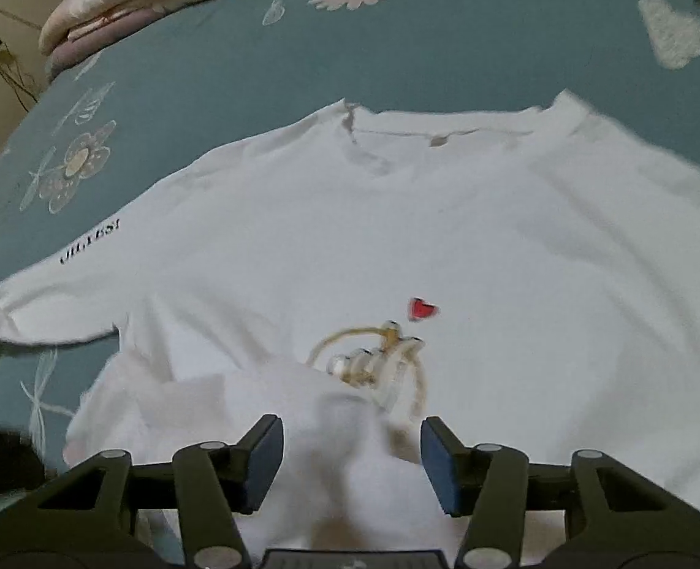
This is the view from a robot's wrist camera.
nearest pick (point (424, 311), the bed @ (492, 35)) = Point (424, 311).
nearest pick (point (583, 266), point (113, 274)) = Point (583, 266).
nearest pick (point (631, 560), point (461, 372)) = Point (631, 560).
